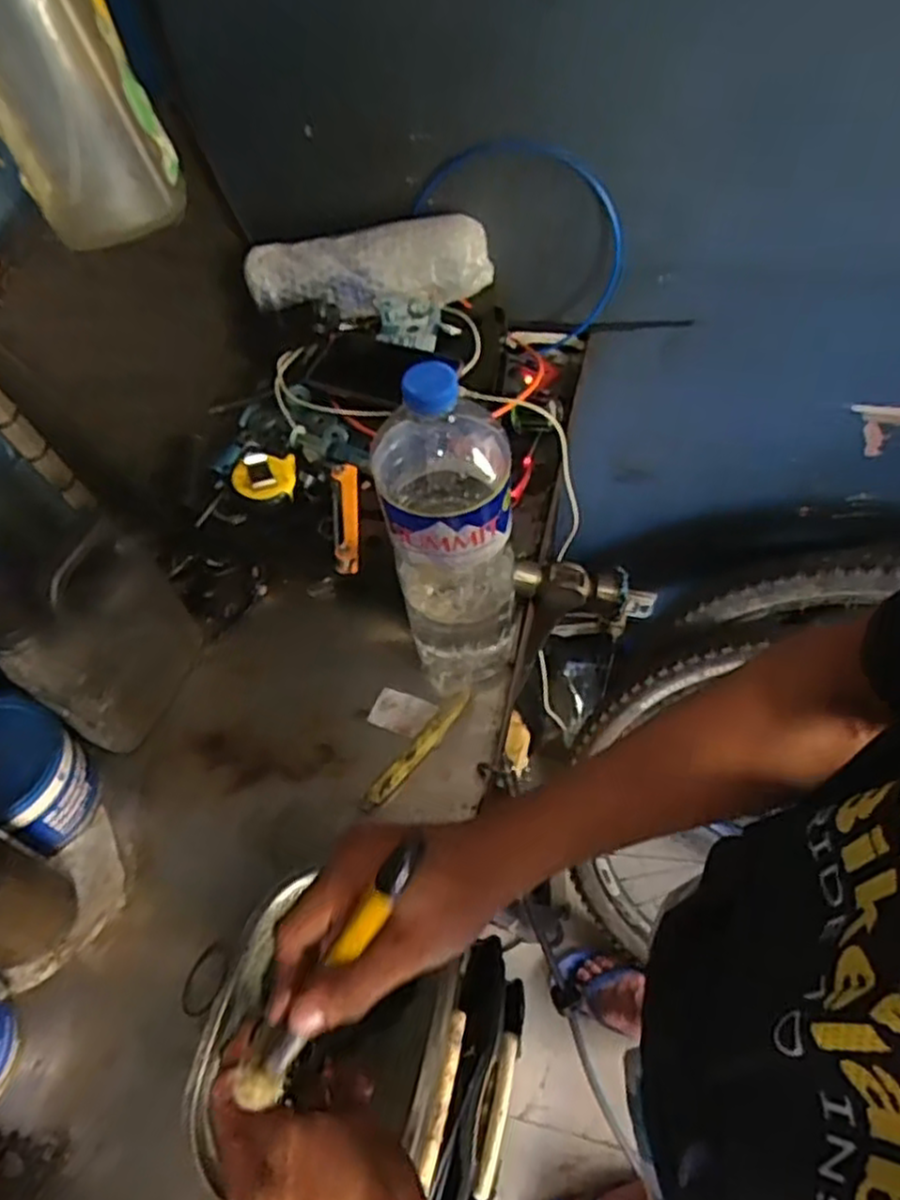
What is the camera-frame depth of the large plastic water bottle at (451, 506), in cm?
53.7
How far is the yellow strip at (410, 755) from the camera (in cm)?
61.6
